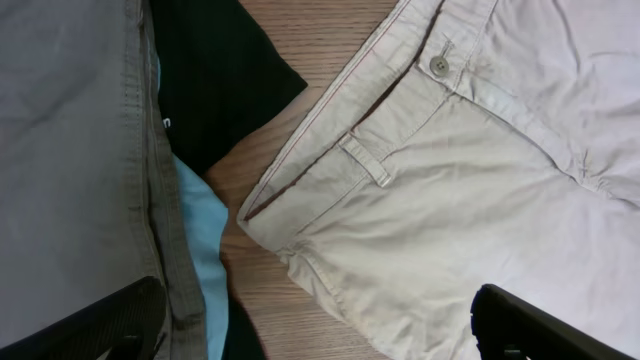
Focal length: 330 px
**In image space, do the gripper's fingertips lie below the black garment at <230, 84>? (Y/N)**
Y

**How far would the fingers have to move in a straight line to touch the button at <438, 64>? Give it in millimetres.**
247 millimetres

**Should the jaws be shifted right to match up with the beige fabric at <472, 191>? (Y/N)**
Y

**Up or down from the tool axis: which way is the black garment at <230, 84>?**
up

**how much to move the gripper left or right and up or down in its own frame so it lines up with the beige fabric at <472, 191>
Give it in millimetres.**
right by 140 millimetres, down by 68 millimetres

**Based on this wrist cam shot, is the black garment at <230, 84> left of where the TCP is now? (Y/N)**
Y

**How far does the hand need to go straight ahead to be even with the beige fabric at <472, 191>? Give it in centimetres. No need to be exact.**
19 centimetres

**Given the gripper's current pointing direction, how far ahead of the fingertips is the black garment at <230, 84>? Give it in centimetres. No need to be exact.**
20 centimetres

